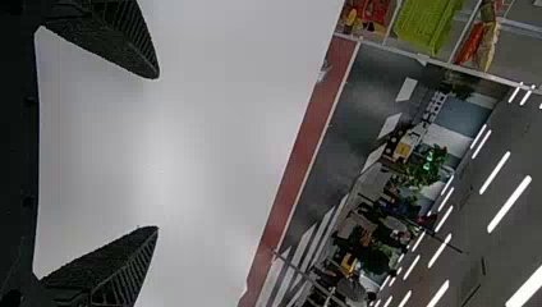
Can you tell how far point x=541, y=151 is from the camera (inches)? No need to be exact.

Roughly 192 in from the viewpoint.

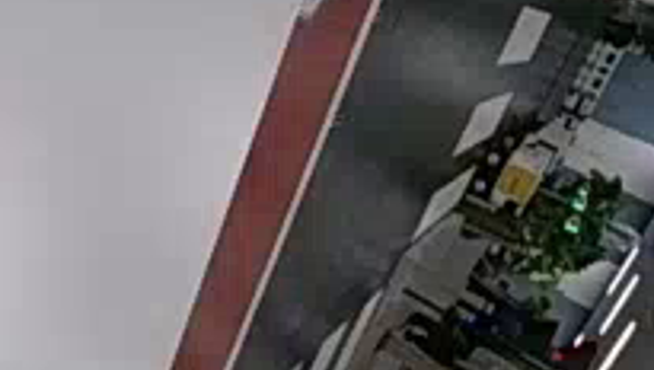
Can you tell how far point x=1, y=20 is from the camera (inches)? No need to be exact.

Roughly 10 in from the viewpoint.

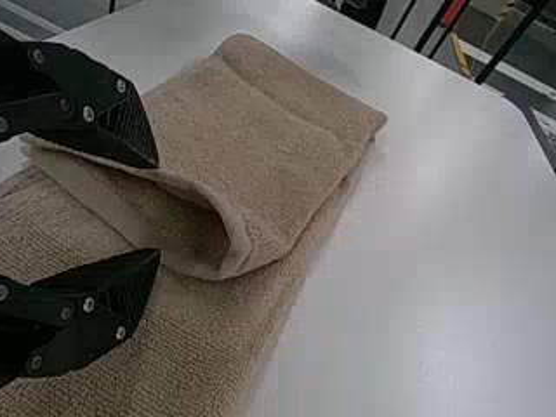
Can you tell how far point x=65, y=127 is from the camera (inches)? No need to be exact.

Roughly 5 in from the viewpoint.

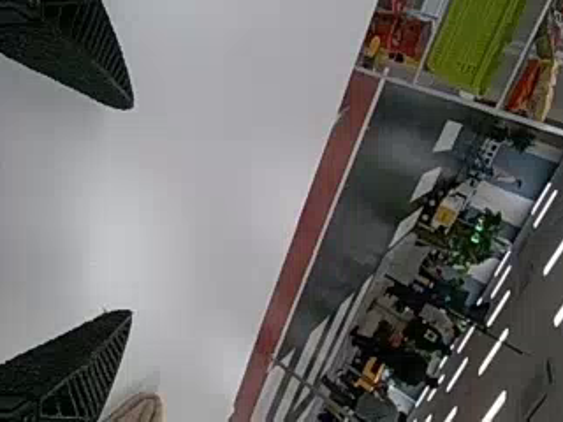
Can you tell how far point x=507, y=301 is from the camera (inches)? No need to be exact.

Roughly 309 in from the viewpoint.

